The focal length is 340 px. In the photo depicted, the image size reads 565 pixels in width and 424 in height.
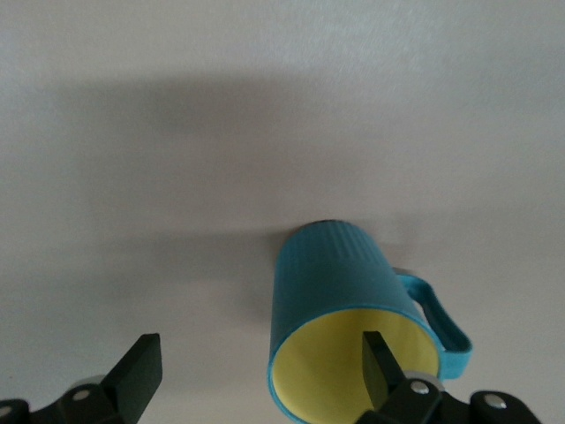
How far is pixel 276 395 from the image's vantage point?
0.167 meters

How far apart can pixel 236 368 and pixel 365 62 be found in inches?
9.58

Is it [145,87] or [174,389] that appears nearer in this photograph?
[145,87]

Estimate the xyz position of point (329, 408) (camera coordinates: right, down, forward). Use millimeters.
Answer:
(24, 104, 181)

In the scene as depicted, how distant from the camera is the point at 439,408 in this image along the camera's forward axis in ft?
0.316

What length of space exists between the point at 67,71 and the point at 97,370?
0.741ft

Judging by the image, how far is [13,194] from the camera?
0.218 metres

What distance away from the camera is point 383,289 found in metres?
0.160

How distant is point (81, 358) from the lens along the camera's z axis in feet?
0.885

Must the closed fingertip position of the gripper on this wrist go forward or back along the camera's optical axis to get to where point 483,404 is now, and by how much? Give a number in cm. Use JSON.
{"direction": "back", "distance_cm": 7.0}

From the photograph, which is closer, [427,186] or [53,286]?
[427,186]

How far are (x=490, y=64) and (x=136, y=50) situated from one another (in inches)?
7.89

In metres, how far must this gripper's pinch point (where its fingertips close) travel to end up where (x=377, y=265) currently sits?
0.071

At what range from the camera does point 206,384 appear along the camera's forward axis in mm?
283

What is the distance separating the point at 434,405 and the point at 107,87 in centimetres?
21.6

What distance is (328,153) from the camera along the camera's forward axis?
212 mm

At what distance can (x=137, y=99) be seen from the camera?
7.78 inches

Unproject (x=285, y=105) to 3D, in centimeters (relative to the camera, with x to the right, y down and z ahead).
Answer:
(0.1, -6.3, 20.1)

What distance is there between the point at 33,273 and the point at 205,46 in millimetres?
197

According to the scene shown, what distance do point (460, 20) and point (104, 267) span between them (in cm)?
27.0

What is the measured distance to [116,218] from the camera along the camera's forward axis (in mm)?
225

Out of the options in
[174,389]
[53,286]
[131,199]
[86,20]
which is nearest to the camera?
[86,20]

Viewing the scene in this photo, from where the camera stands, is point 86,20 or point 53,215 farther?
point 53,215

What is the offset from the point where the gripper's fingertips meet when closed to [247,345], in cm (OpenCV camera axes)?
(-1.8, 4.4, 10.4)

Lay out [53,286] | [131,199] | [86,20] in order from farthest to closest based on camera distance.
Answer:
[53,286] > [131,199] > [86,20]

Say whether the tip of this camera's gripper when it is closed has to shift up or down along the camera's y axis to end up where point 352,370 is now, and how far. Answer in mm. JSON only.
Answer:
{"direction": "down", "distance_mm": 35}

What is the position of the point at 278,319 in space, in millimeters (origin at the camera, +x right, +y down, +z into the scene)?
(-3, 51, 165)
